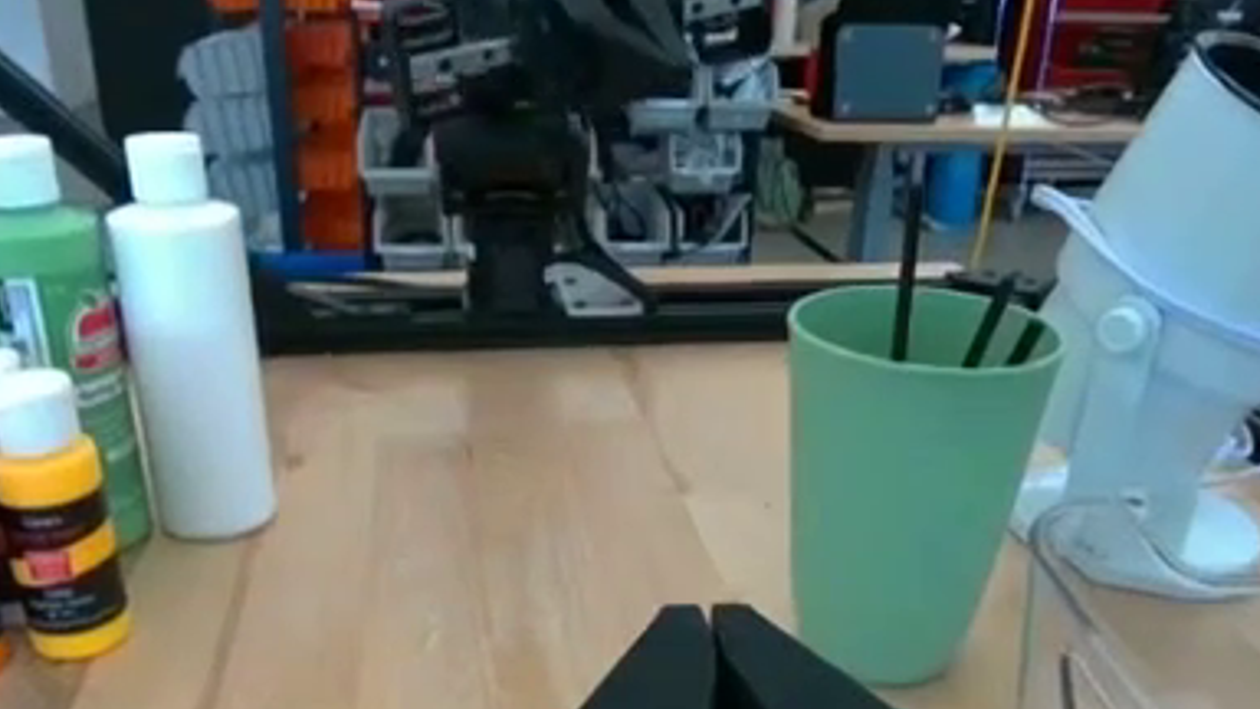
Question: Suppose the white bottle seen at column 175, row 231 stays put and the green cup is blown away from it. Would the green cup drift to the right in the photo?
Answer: yes

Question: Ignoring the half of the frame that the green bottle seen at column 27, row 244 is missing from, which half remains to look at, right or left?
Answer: left

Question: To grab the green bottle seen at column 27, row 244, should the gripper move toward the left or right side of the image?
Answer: left

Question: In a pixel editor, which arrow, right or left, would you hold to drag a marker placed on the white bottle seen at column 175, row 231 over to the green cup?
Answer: right

